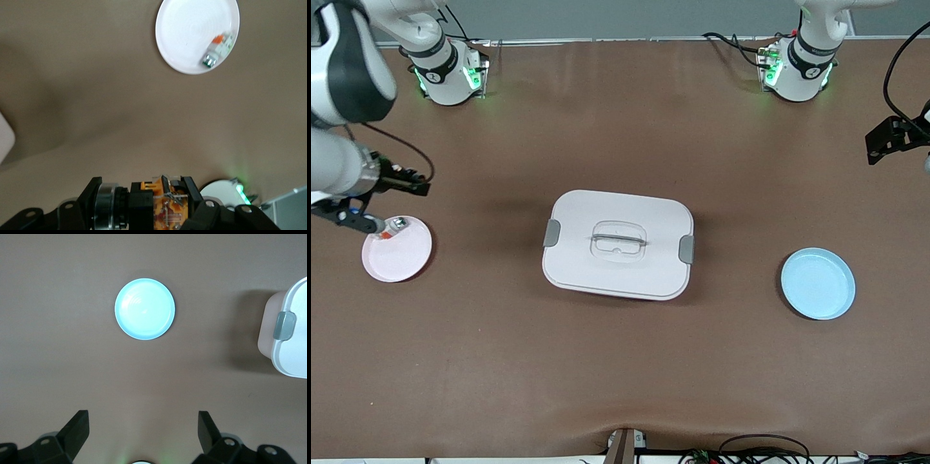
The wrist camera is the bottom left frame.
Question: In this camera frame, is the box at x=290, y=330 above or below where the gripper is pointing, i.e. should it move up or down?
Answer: up

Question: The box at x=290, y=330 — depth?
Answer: 0.421 m

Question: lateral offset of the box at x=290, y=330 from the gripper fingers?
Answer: right 0.320 m

